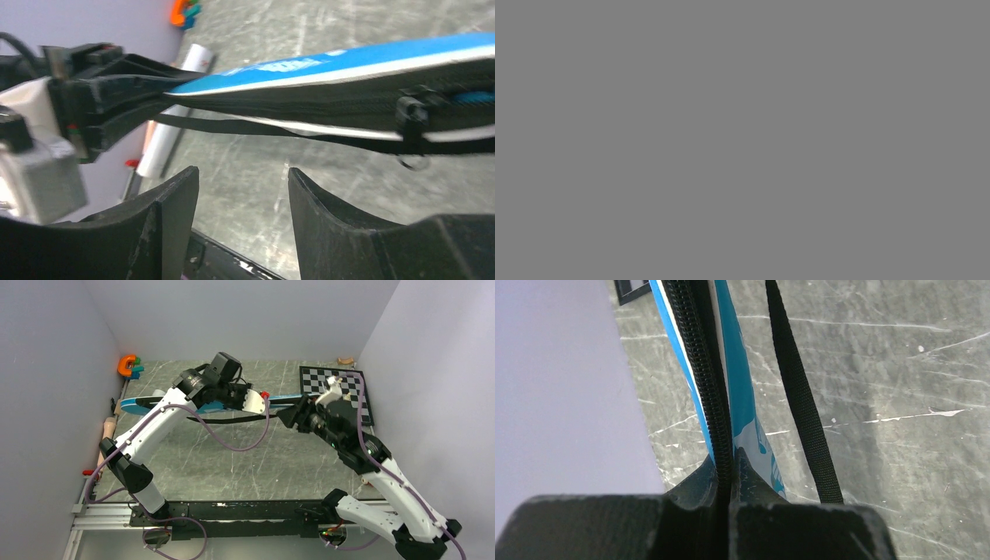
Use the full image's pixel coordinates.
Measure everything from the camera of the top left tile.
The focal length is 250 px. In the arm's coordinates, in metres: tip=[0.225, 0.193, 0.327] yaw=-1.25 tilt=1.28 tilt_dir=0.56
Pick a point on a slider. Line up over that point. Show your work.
Slider: pixel (411, 113)
Where the gripper would land: (377, 204)
Offset right in the image: about 0.089 m
Offset up in the image: about 0.006 m
Image right, in the arm's axes = (cos(yaw), sin(yaw)) = (cos(-1.25), sin(-1.25)) = (0.315, -0.949)
Image up, in the arm's axes = (-sin(yaw), cos(yaw)) = (0.949, 0.315)
Move = offset right * image right + offset up * image up = 0.089 * (0.315, -0.949) + 0.006 * (0.949, 0.315) = (0.034, -0.083) m
Target = tip + move = (0.225, 0.193) + (0.034, -0.083) = (0.259, 0.110) m
Length of the move = sqrt(0.034^2 + (-0.083)^2) = 0.090 m
Lined up before moving (within 0.02 m)? 0.090 >= 0.02, so no
